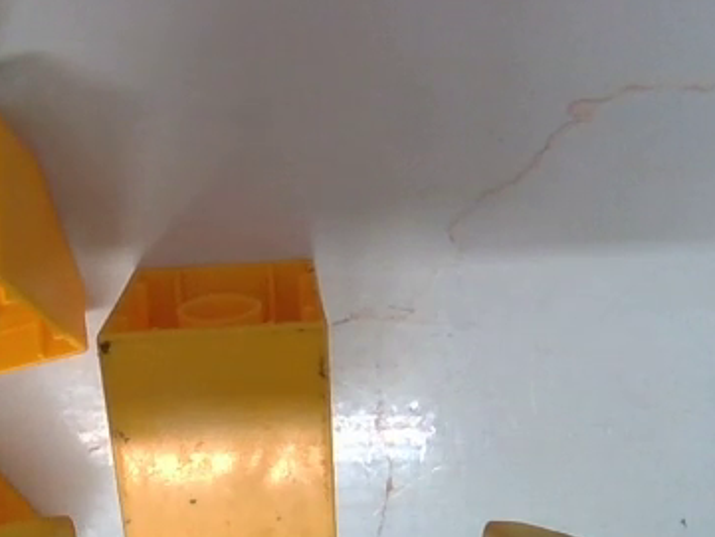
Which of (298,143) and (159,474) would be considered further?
(298,143)

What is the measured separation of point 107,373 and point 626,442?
0.100 m

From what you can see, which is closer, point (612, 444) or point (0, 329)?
point (0, 329)

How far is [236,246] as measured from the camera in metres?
0.133

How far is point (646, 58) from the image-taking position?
13.3 cm

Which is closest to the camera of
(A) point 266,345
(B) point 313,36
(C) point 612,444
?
(A) point 266,345

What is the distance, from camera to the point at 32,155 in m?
0.123

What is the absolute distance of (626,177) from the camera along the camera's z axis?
0.138m

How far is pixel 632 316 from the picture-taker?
14.5 cm

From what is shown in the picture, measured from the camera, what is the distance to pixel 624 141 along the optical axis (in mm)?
136

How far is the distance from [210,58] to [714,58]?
0.082m

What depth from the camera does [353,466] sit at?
5.83 inches

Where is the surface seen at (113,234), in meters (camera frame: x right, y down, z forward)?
(-0.042, -0.006, 0.130)

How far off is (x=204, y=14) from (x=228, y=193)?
0.095ft

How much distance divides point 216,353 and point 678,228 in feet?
0.280

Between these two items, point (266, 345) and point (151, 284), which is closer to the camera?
point (266, 345)

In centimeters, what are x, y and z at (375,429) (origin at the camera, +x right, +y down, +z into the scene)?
(0.3, 3.0, 14.6)

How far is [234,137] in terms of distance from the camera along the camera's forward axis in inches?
5.04

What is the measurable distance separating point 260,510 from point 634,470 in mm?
80

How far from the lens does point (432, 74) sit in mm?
129

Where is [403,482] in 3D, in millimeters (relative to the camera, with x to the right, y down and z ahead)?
(8, 41, 150)

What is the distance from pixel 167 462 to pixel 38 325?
3.4 cm

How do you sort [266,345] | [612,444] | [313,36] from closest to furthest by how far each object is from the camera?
[266,345] → [313,36] → [612,444]
